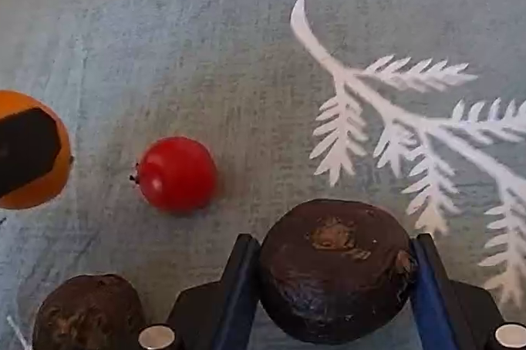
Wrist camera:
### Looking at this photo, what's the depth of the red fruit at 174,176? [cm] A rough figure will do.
15 cm

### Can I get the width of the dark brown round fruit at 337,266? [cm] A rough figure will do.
4 cm

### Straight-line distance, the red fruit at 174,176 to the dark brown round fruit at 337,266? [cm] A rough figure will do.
7 cm

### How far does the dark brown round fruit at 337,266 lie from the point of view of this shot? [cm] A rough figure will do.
11 cm

